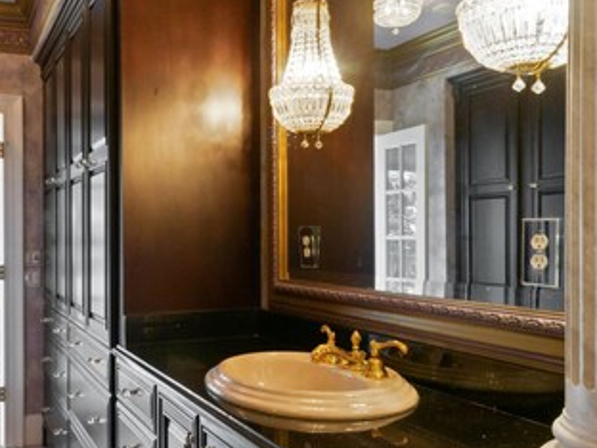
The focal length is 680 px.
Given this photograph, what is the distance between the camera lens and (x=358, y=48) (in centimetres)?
211

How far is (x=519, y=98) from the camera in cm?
153

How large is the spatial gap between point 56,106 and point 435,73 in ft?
8.01

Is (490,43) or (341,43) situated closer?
(490,43)

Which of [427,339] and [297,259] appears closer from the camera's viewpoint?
[427,339]

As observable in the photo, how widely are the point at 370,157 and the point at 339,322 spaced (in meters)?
0.50

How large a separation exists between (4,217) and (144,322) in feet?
7.06

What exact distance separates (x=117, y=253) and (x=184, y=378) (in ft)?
2.44

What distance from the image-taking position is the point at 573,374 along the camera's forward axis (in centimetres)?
92

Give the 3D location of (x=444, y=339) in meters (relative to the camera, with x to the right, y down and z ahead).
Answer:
(0.35, 0.29, 1.69)

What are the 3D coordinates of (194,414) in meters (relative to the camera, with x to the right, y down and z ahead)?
(-0.26, 0.47, 1.62)

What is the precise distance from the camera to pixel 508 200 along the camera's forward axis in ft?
4.99

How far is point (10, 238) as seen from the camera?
4042 millimetres

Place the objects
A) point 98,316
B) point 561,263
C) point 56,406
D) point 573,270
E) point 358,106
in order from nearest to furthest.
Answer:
point 573,270
point 561,263
point 358,106
point 98,316
point 56,406

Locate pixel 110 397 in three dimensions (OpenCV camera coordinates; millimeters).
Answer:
(-674, 619, 2342)

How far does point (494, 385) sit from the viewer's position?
1.53 meters

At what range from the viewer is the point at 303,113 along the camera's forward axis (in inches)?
89.4

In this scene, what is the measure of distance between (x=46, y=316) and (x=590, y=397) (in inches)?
142

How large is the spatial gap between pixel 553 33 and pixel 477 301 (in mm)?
579

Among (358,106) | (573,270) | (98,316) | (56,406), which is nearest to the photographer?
(573,270)

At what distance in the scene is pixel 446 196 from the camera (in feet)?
5.63

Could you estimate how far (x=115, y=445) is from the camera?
230 cm

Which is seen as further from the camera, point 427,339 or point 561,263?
point 427,339
